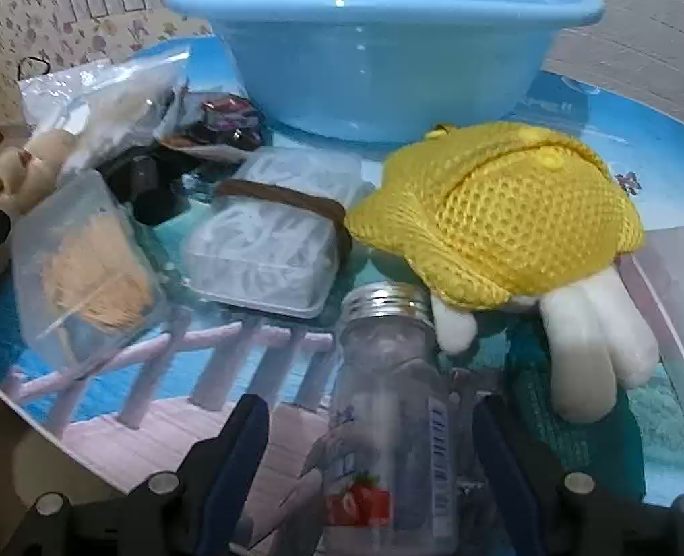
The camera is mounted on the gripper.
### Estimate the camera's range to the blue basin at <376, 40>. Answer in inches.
5.0 in.

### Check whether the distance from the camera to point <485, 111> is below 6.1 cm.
no

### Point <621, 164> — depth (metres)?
Looks like 0.190 m.

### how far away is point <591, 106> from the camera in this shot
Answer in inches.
I'd estimate 8.9 in.

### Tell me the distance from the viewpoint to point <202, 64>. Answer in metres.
Somewhere near 0.289 m.

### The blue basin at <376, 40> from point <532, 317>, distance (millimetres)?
I get 111 mm.

